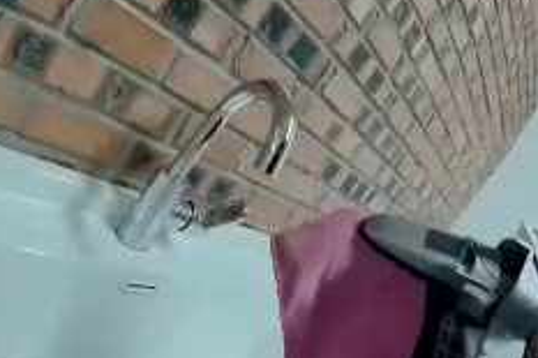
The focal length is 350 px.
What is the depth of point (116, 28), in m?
0.342
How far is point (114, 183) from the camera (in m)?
0.447
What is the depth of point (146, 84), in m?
0.397
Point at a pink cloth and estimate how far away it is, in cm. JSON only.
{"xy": [352, 312], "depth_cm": 24.7}
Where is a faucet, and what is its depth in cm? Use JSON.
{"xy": [162, 202], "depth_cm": 41.0}
